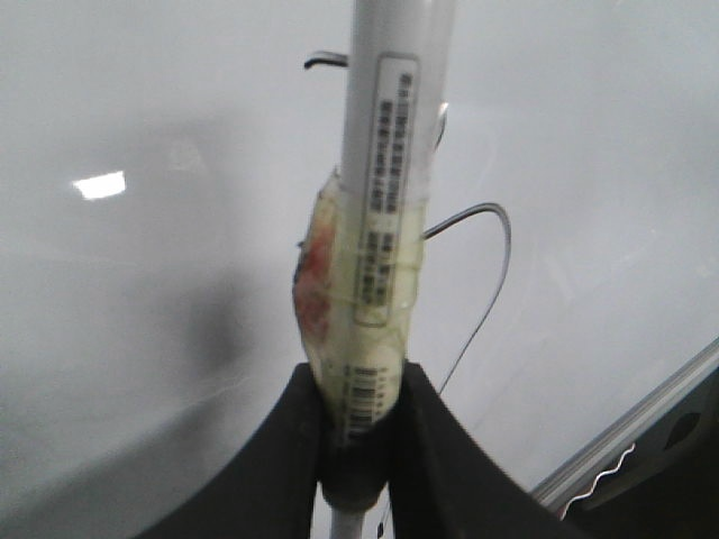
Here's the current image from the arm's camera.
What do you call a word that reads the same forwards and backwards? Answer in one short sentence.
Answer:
It is called a palindrome.
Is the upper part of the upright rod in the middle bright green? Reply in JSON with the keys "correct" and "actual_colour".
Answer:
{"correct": false, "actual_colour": "white"}
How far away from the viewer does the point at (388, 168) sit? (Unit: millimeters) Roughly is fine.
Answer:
71
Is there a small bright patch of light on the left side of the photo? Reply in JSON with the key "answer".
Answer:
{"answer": "yes"}
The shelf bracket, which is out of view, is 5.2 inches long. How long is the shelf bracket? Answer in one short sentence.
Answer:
The shelf bracket is 5.2 inches long.
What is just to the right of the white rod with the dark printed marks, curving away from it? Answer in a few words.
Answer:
A thin, bent wire
